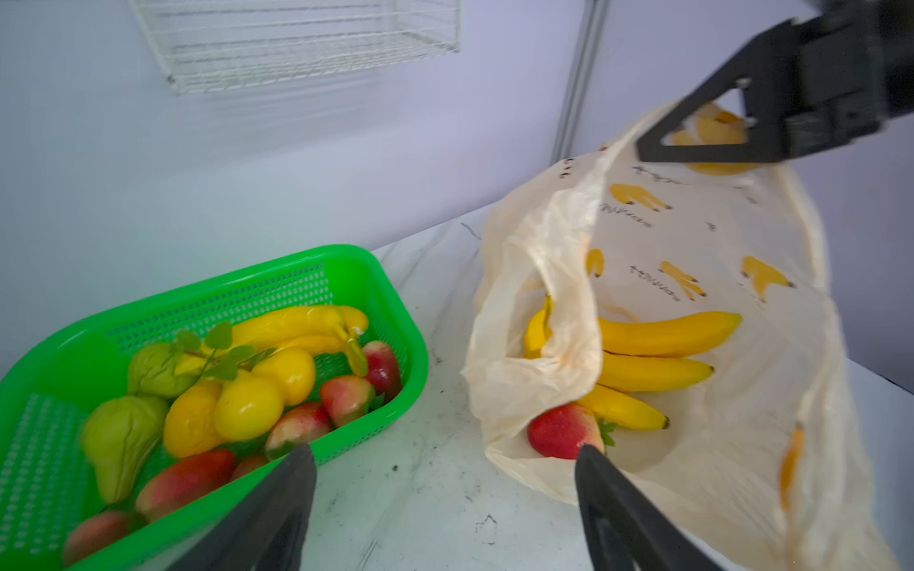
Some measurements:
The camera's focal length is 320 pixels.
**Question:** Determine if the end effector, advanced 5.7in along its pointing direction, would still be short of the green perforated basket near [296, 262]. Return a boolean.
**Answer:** True

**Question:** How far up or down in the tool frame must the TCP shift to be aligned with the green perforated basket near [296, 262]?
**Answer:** Down: 8.7cm.

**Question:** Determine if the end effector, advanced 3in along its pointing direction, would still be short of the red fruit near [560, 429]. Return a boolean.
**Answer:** True

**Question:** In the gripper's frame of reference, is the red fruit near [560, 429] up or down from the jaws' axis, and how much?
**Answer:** Down: 19.3cm.

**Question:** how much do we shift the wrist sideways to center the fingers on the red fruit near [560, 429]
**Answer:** Right: 12.0cm.

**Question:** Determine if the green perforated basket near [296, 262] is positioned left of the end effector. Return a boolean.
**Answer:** True

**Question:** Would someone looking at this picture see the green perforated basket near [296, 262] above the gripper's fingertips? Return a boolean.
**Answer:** True.

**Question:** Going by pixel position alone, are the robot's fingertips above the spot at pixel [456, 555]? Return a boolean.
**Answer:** True.

